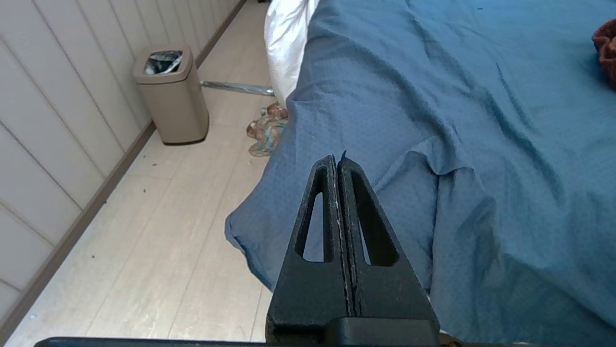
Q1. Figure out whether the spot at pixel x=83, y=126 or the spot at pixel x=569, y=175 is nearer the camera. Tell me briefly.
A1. The spot at pixel x=569, y=175, I think.

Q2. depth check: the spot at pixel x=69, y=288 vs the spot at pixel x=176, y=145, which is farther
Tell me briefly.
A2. The spot at pixel x=176, y=145, it's more distant.

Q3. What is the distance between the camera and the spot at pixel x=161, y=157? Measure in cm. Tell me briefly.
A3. Approximately 120.4 cm.

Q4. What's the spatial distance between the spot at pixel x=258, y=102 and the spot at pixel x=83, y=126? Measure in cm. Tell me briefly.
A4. Roughly 70.3 cm.

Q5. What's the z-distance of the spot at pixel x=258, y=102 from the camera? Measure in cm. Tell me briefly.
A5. Maybe 141.9 cm.

